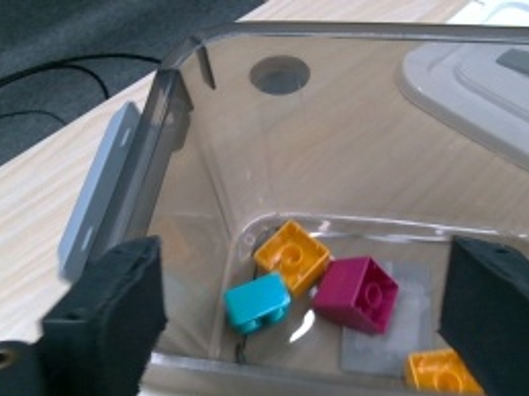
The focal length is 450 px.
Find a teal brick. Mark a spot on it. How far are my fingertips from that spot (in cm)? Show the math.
Where the fingertips would meet: at (305, 274), depth ≈ 11.4 cm
Teal brick: at (256, 303), depth ≈ 24.2 cm
Ahead = object depth − fingertip depth = 24.2 − 11.4 = 12.8 cm
Right of the fingertips ≈ -1.6 cm
Down from the fingertips ≈ 2.4 cm
Total distance = √(ahead² + right² + down²) = √(12.8² + (-1.6)² + 2.4²) = 13.1 cm
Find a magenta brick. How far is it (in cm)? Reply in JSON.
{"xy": [356, 294], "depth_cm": 23.4}
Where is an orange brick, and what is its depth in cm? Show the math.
Location: (295, 256)
Edge pixels: (269, 238), (317, 277)
Span in pixels = √((317 − 269)² + (277 − 238)²) = 62 px
Actual span ≈ 3.6 cm
Depth = focal length × actual span ÷ span in pixels = 450 × 3.6 ÷ 62 = 26.1 cm
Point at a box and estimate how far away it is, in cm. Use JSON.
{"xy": [172, 123], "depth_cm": 19.1}
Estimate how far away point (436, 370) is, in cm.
22.2
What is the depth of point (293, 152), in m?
0.252
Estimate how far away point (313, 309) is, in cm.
26.2
